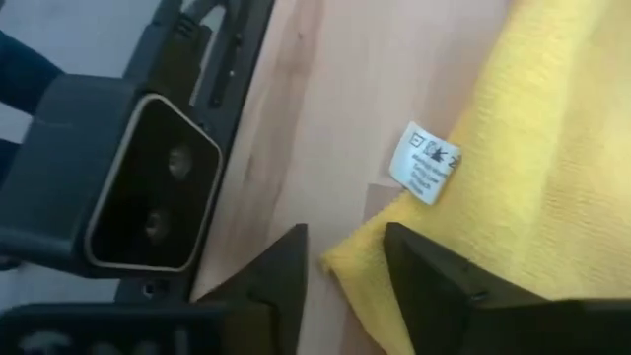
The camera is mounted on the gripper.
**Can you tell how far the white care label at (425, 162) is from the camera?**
About 10 cm from the camera.

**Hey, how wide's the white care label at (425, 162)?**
2 cm or so.

